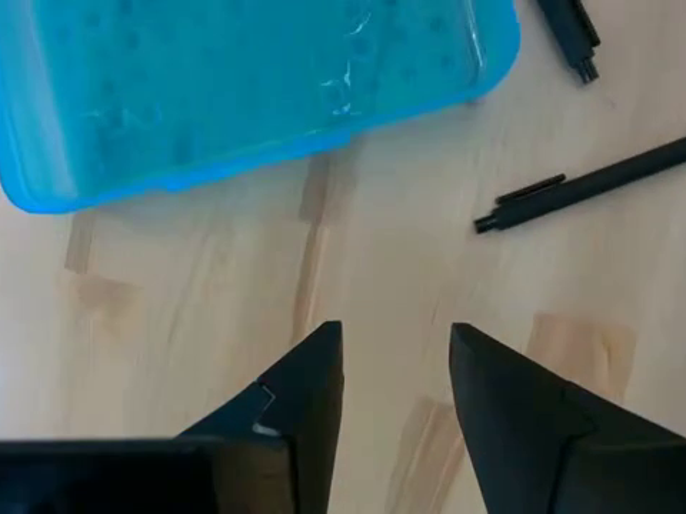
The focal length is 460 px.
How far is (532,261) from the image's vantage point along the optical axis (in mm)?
196

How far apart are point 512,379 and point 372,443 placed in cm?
14.6

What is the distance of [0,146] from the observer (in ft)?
0.719

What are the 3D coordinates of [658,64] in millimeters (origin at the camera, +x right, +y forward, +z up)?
(132, 189, 80)

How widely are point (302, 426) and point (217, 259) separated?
163mm

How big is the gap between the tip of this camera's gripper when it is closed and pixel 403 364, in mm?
100

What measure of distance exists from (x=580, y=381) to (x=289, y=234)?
0.142 meters

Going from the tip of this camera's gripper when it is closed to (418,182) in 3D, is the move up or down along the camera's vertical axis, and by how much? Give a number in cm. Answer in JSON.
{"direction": "up", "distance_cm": 5.3}

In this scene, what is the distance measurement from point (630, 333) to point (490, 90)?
0.391 ft

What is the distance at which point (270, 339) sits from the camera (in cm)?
21.2

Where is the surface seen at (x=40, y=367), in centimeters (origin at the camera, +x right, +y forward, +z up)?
(-14.9, 22.8, -5.5)

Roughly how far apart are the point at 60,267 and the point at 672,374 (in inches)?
11.07

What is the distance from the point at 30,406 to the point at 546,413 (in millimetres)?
252

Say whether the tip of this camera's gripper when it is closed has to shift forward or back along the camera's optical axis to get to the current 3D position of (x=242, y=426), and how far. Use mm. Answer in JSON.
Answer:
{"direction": "back", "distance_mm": 49}

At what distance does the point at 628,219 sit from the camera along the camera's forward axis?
19.0cm

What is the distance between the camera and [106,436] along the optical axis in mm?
224

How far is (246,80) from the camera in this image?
214 millimetres

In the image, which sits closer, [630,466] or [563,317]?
[630,466]

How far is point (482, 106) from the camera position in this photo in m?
0.199

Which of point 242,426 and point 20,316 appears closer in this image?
point 242,426

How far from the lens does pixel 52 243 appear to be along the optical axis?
0.227 m

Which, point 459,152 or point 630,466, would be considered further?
point 459,152

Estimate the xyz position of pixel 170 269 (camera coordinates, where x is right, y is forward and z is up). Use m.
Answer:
(-0.081, 0.219, -0.006)

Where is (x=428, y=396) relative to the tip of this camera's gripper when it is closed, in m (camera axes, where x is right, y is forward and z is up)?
(0.025, 0.093, -0.041)

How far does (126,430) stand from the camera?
222 millimetres
